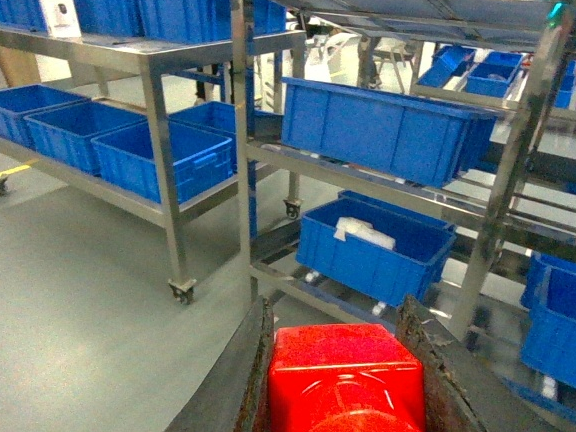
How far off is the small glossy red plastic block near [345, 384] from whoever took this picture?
8.0 cm
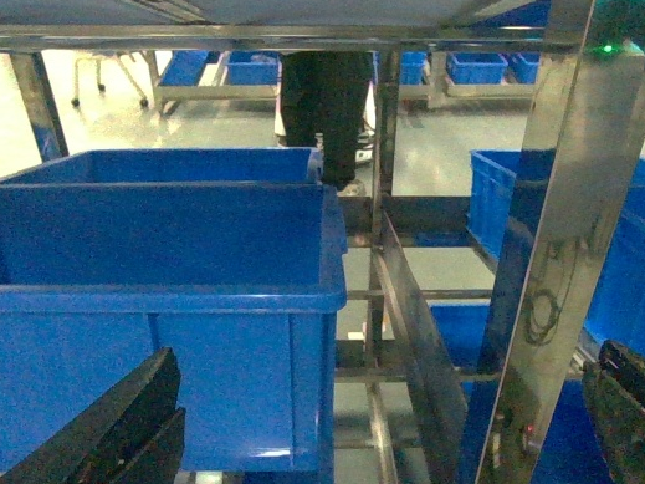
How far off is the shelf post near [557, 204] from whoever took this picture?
22.3 cm
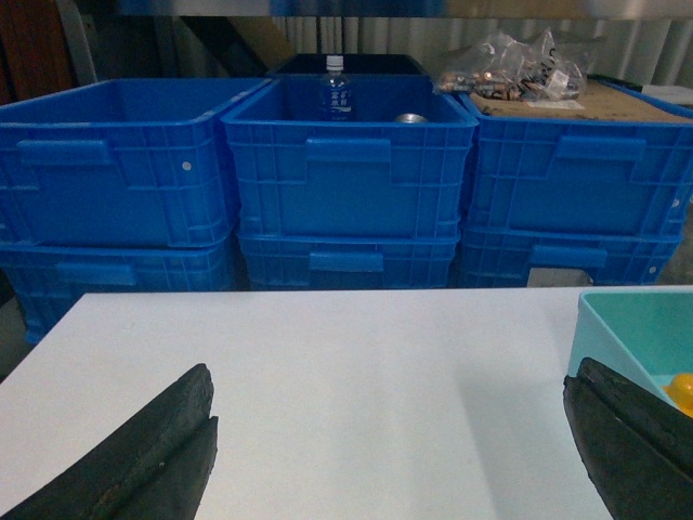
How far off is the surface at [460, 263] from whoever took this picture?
68.5 cm
